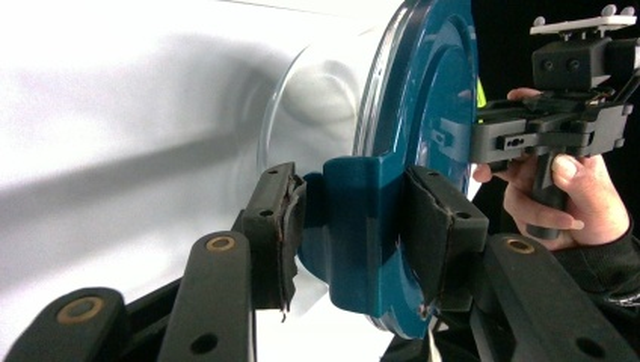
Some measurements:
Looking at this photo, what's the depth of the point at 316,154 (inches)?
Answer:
That's 9 in.
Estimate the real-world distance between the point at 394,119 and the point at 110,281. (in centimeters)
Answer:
Roughly 11 cm.
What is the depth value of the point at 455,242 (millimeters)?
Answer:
I'd say 73 mm.
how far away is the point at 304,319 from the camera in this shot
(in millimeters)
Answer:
It's about 185 mm away.
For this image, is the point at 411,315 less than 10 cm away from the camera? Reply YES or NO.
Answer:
NO
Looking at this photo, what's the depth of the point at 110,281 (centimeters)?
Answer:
I'd estimate 12 cm.
